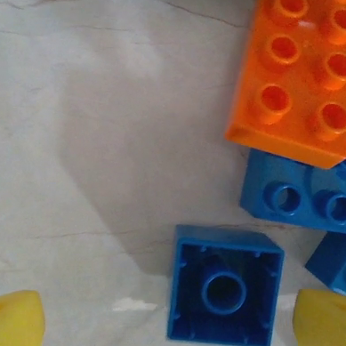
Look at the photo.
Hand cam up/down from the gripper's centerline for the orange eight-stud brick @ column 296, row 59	up
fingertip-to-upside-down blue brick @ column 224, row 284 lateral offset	right: 0.7 in
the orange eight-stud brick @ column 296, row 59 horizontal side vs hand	right
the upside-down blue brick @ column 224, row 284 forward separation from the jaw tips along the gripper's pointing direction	0.7 in
